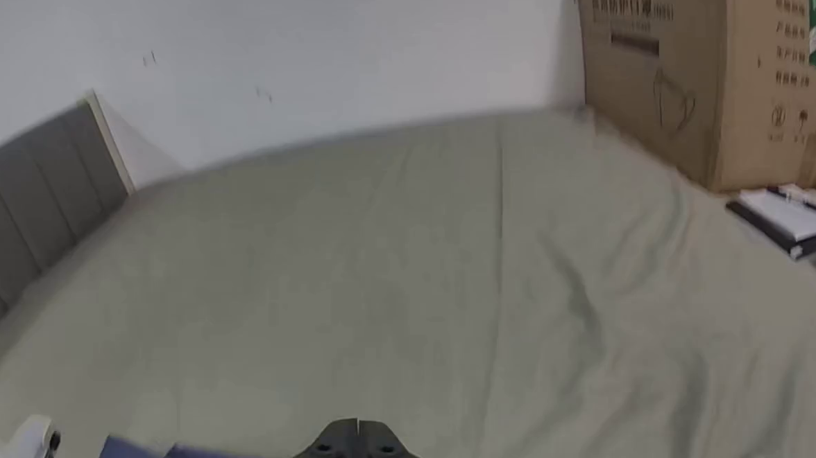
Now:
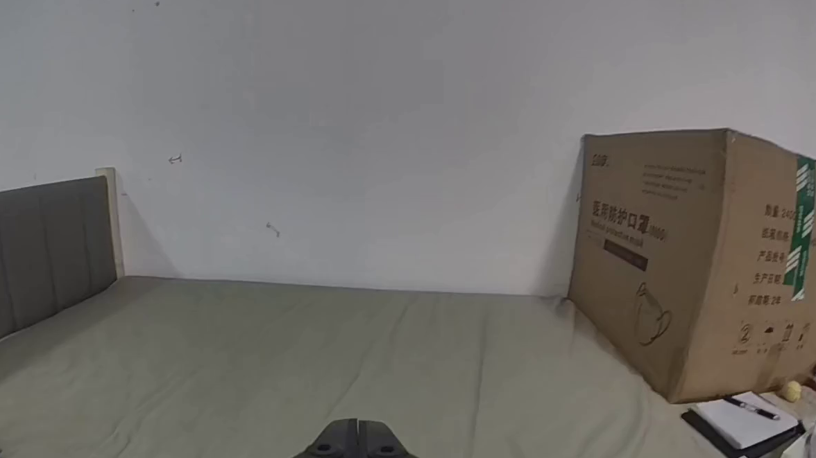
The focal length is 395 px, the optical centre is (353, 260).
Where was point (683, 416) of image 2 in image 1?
[728, 206]
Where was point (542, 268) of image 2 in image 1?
[553, 76]
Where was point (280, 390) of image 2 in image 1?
[294, 237]
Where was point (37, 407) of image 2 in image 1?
[67, 328]
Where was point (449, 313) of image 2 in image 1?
[461, 133]
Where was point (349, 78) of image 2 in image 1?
out of view
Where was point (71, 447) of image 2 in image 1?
[99, 351]
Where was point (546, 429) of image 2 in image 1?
[580, 224]
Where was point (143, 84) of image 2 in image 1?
[96, 3]
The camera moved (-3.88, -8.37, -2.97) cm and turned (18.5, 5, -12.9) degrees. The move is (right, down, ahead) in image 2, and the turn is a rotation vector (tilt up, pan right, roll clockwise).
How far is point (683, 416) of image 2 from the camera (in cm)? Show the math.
In image 1: (728, 206)
Lens distortion: too large to triangulate
Depth ≈ 49.4 cm
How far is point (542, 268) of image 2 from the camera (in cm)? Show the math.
In image 1: (553, 76)
Lens distortion: too large to triangulate
Depth ≈ 111.7 cm
